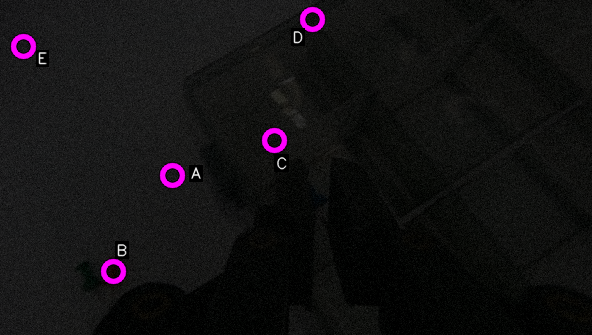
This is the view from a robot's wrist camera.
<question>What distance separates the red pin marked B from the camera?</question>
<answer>~0.154 m</answer>
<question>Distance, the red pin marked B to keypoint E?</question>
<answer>~0.155 m</answer>
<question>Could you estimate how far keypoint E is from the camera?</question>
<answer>~0.201 m</answer>
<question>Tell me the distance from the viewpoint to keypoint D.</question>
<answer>~0.147 m</answer>
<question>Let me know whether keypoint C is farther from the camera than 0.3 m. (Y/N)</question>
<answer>N</answer>
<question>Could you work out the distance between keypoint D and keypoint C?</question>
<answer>~0.060 m</answer>
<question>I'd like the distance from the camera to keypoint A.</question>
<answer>~0.172 m</answer>
